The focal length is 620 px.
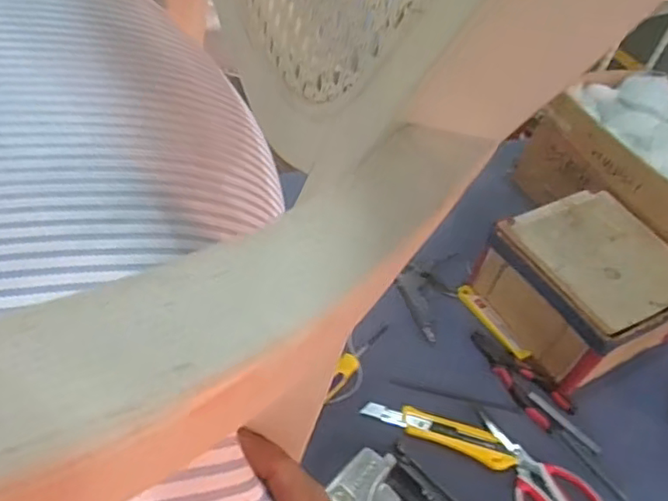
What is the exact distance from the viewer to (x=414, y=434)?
0.756 meters

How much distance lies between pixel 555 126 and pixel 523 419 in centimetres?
49.5

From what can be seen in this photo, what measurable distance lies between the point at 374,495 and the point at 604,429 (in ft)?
1.238

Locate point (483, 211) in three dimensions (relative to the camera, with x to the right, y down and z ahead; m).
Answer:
(0.248, -0.065, 1.045)

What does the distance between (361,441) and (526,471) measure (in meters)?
0.202

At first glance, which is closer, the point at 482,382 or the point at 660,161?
the point at 482,382

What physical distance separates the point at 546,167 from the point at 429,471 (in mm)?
589

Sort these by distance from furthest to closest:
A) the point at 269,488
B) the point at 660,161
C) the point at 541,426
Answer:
the point at 660,161 > the point at 541,426 > the point at 269,488

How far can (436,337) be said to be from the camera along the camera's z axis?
0.871 m

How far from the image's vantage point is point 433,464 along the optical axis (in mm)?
733

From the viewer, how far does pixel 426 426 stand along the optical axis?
0.767 m

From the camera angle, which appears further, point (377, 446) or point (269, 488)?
point (377, 446)

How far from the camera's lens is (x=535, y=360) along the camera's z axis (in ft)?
2.839

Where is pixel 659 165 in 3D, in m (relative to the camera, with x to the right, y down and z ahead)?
(0.475, -0.125, 0.935)

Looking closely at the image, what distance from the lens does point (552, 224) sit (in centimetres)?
87.8

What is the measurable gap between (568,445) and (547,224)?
291 millimetres

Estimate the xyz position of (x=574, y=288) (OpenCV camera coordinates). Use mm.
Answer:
(314, 50, 832)

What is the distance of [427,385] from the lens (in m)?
0.814

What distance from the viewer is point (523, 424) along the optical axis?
2.631 feet

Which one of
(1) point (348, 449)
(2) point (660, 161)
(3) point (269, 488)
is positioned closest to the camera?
(3) point (269, 488)

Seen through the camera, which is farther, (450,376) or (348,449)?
(450,376)

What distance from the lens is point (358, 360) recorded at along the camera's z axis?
0.812 metres

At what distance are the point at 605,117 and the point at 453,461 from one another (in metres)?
0.655
